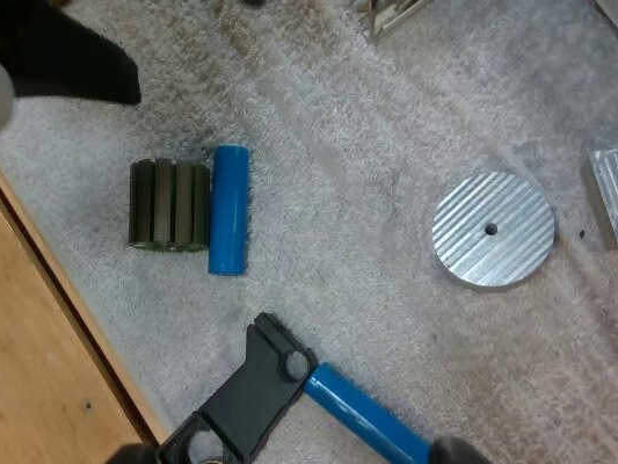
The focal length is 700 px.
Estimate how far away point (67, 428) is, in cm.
38.5
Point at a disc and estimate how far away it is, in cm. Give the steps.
Position in the image: (495, 223)
Edges: (493, 173), (493, 288)
Size in the image = 288 − 173 = 115 px
True size ≈ 4.9 cm
Depth = focal length × true size / size in the image = 700 × 4.9 / 115 = 29.8 cm
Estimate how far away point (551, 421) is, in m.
0.315
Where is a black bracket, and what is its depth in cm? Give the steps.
Position in the image: (251, 403)
Edges: (209, 397), (267, 439)
Size in the image = √((267 − 209)² + (439 − 397)²) = 72 px
True size ≈ 3.5 cm
Depth = focal length × true size / size in the image = 700 × 3.5 / 72 = 34.0 cm
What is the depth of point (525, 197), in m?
0.299
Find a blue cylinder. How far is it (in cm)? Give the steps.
Position in the image: (364, 417)
Edges: (357, 434), (379, 406)
Size in the image = √((379 − 357)² + (434 − 406)²) = 36 px
True size ≈ 1.7 cm
Depth = focal length × true size / size in the image = 700 × 1.7 / 36 = 33.1 cm
